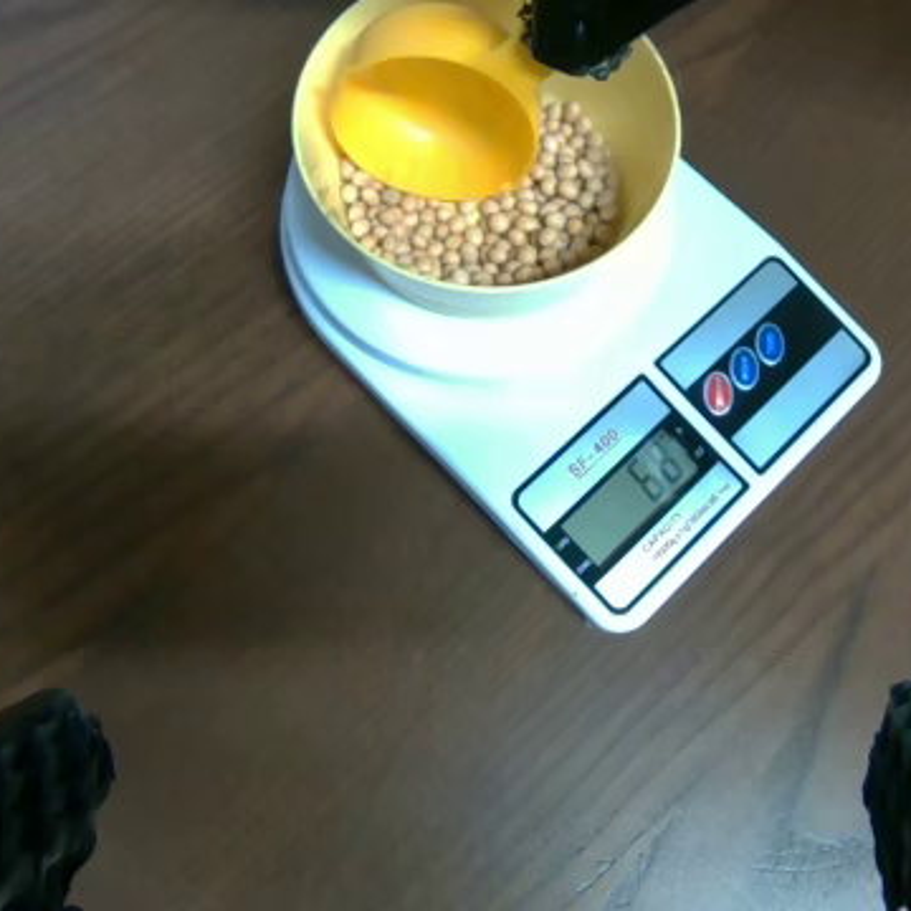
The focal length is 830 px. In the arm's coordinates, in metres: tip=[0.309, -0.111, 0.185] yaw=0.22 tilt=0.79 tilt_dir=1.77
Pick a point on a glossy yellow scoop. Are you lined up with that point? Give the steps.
Glossy yellow scoop: at (433, 99)
Where the gripper would land if it went straight down: (472, 744)
Gap right in the image ≈ -0.016 m
Gap up in the image ≈ 0.180 m
Image right, in the arm's axes = (cos(yaw), sin(yaw)) = (cos(0.22), sin(0.22)) = (0.976, 0.218)
Image up, in the arm's axes = (-sin(yaw), cos(yaw)) = (-0.218, 0.976)
Move = gap right · image right + gap up · image up = -0.016 · (0.976, 0.218) + 0.180 · (-0.218, 0.976) = (-0.055, 0.172) m
New position = tip + move = (0.309, -0.111) + (-0.055, 0.172) = (0.254, 0.061) m
Length of the move = √((-0.055)² + 0.172²) = 0.181 m
Lined up (within 0.02 m)? 0.181 ≥ 0.02, so no
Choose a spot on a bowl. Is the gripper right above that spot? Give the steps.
Bowl: at (631, 105)
Where the gripper would land if it went straight down: (472, 744)
Gap right in the image ≈ 0.048 m
Gap up in the image ≈ 0.202 m
Image right, in the arm's axes = (cos(yaw), sin(yaw)) = (cos(0.22), sin(0.22)) = (0.976, 0.218)
Image up, in the arm's axes = (-sin(yaw), cos(yaw)) = (-0.218, 0.976)
Move = gap right · image right + gap up · image up = 0.048 · (0.976, 0.218) + 0.202 · (-0.218, 0.976) = (0.003, 0.208) m
New position = tip + move = (0.309, -0.111) + (0.003, 0.208) = (0.312, 0.097) m
Length of the move = √(0.003² + 0.208²) = 0.208 m
Lined up (within 0.02 m)? 0.208 ≥ 0.02, so no
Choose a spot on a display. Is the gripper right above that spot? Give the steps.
Display: at (649, 482)
Where the gripper would land if it went straight down: (472, 744)
Gap right in the image ≈ 0.059 m
Gap up in the image ≈ 0.087 m
Image right, in the arm's axes = (cos(yaw), sin(yaw)) = (cos(0.22), sin(0.22)) = (0.976, 0.218)
Image up, in the arm's axes = (-sin(yaw), cos(yaw)) = (-0.218, 0.976)
Move = gap right · image right + gap up · image up = 0.059 · (0.976, 0.218) + 0.087 · (-0.218, 0.976) = (0.039, 0.098) m
New position = tip + move = (0.309, -0.111) + (0.039, 0.098) = (0.348, -0.013) m
Length of the move = √(0.039² + 0.098²) = 0.105 m
Lined up (within 0.02 m)? 0.105 ≥ 0.02, so no
